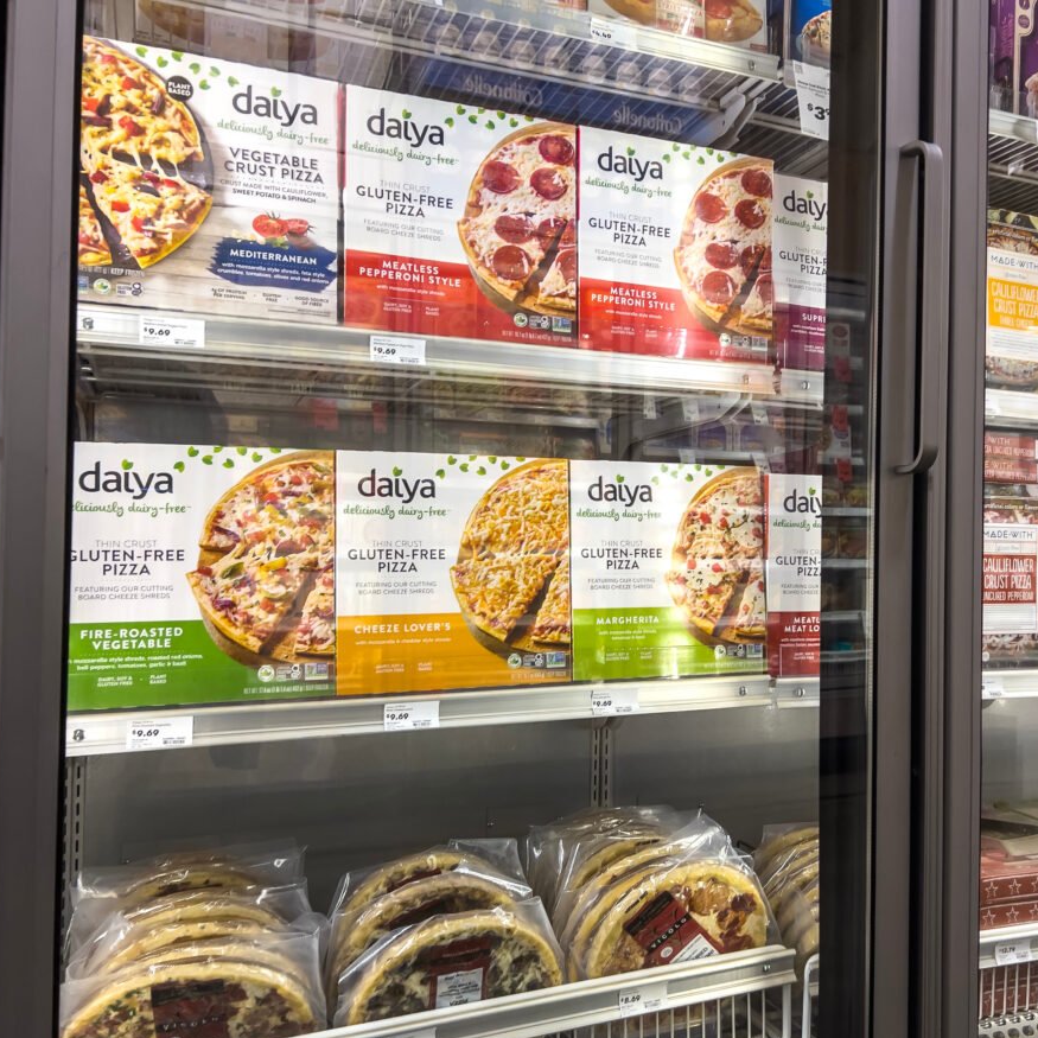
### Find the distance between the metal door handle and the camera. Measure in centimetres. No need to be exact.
108 cm

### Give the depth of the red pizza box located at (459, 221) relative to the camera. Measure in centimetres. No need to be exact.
116 cm

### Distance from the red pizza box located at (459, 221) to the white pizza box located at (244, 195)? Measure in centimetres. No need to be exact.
21 cm

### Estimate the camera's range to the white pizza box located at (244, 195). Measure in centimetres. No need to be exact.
108 cm

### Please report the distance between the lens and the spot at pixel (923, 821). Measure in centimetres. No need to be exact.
108 cm

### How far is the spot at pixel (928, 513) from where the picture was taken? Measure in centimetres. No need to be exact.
108 cm

